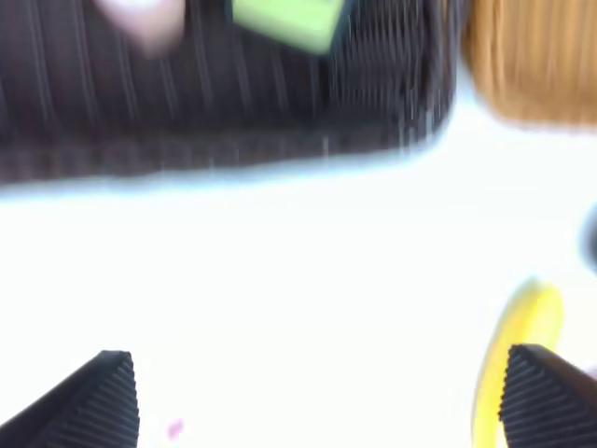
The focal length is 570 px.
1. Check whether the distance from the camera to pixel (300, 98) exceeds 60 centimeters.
No.
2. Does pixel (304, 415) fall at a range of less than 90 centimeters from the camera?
Yes.
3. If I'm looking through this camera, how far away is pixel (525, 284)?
The camera sees pixel (525, 284) at a depth of 40.1 centimeters.
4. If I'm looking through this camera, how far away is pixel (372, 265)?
Along the camera's viewing axis, pixel (372, 265) is 36.9 centimeters out.
